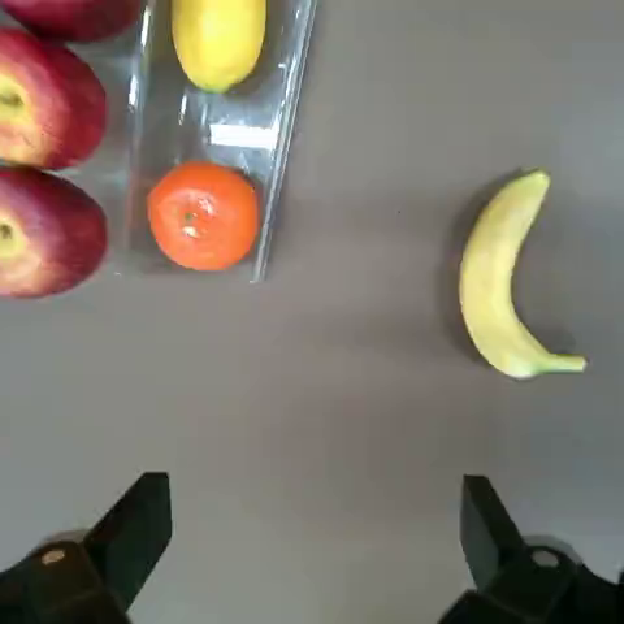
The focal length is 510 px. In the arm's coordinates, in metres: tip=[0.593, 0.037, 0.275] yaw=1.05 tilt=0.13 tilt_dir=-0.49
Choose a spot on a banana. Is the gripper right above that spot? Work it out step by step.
Banana: at (506, 278)
Spot straight below the gripper: (339, 293)
Gap right in the image ≈ 0.133 m
Gap up in the image ≈ 0.016 m
Image right, in the arm's axes = (cos(yaw), sin(yaw)) = (cos(1.05), sin(1.05)) = (0.498, 0.867)
Image up, in the arm's axes = (-sin(yaw), cos(yaw)) = (-0.867, 0.498)
Move = gap right × image right + gap up × image up = 0.133 × (0.498, 0.867) + 0.016 × (-0.867, 0.498) = (0.052, 0.123) m
Goal = tip + move = (0.593, 0.037) + (0.052, 0.123) = (0.645, 0.160) m
Distance to move = √(0.052² + 0.123²) = 0.134 m
Lined up (within 0.02 m)? 0.134 ≥ 0.02, so no
